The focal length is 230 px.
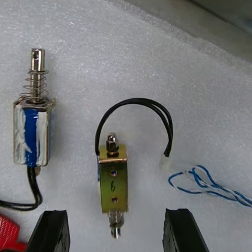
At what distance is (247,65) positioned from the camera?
11.1 centimetres

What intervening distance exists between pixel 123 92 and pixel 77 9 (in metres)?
0.043

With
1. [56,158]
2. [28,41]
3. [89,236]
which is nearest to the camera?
[28,41]

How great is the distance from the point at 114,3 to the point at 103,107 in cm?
4.8

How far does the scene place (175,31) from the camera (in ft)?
0.336

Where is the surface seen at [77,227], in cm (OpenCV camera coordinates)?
(-2.9, 6.0, 14.2)

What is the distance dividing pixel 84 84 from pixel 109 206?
0.208 ft

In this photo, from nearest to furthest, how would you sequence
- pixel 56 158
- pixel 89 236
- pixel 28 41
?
pixel 28 41 < pixel 56 158 < pixel 89 236

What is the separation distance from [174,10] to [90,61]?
0.142ft

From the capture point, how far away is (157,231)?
147 mm

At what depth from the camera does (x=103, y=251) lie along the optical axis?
151mm

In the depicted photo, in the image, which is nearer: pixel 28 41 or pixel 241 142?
pixel 28 41

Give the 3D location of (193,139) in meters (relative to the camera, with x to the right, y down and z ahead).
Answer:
(0.035, 0.007, 0.124)

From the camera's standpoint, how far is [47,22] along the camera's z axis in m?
0.097

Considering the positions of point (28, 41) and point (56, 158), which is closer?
point (28, 41)

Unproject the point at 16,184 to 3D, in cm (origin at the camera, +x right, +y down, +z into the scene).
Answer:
(-6.0, 3.2, 12.8)

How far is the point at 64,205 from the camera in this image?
0.443 feet

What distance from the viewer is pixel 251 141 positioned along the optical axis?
127 millimetres

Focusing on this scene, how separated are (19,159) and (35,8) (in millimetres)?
68

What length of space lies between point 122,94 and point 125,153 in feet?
0.097

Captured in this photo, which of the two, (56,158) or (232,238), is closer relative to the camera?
(56,158)

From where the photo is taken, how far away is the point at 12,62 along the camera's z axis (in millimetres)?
102

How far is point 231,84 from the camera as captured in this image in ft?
0.375
